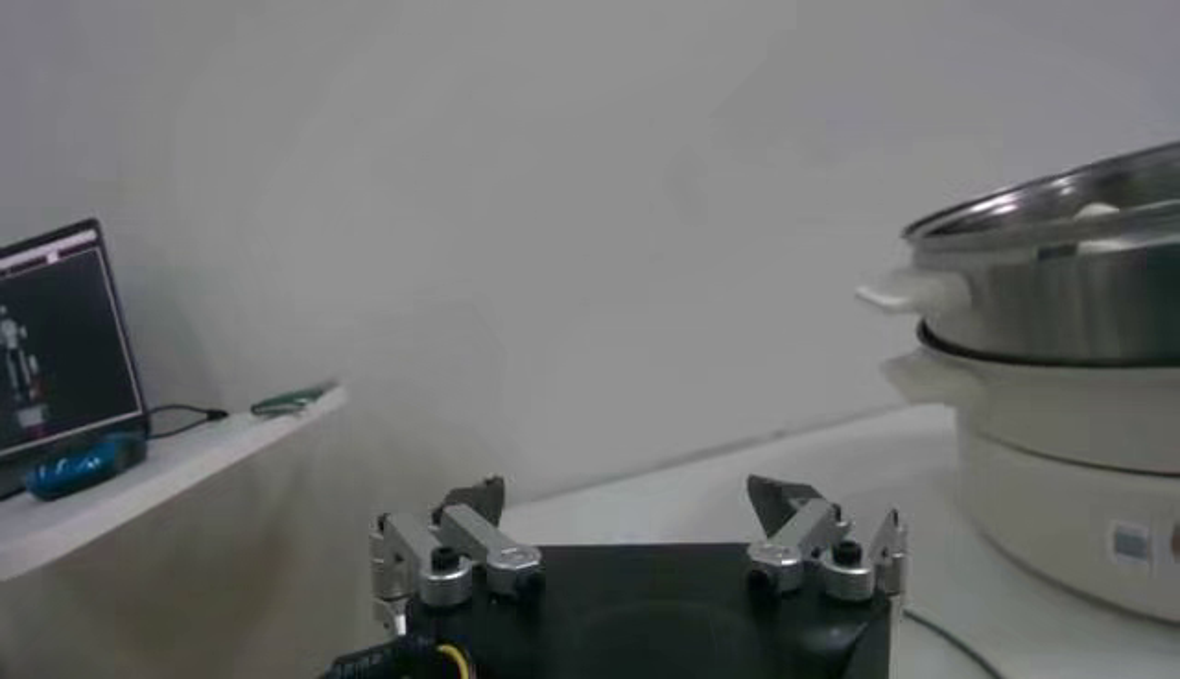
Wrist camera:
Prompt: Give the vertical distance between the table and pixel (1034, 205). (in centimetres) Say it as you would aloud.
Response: twenty centimetres

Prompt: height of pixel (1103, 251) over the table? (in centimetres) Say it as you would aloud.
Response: twenty centimetres

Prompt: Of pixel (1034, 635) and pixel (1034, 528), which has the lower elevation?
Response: pixel (1034, 635)

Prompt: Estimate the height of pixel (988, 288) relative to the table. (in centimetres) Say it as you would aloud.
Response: nineteen centimetres

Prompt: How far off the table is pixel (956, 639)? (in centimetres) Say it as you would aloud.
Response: zero centimetres

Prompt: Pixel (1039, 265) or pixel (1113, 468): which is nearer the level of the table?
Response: pixel (1113, 468)

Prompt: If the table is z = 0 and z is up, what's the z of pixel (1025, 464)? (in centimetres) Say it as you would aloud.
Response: eight centimetres

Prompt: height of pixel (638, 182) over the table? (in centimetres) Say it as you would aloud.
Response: thirty-two centimetres

